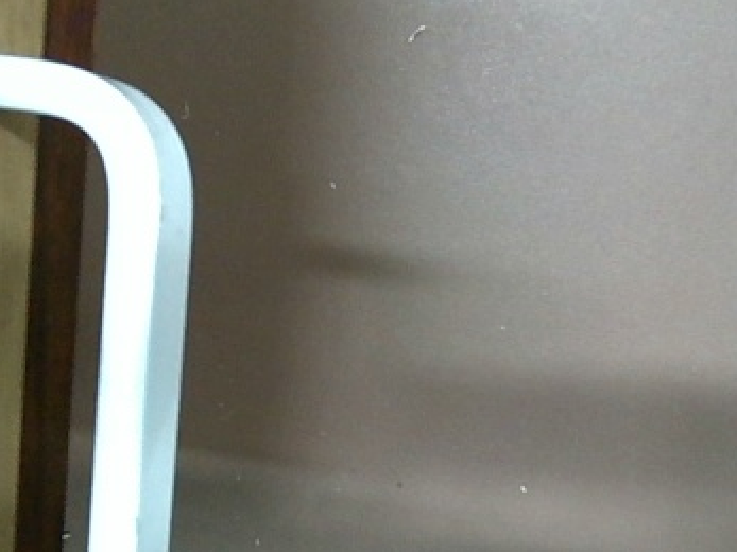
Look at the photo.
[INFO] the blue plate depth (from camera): blue plate not found
[INFO] 3D dist the handle located at (134, 408) to the point at (28, 332): 0.055 m
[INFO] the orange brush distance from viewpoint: not in this picture
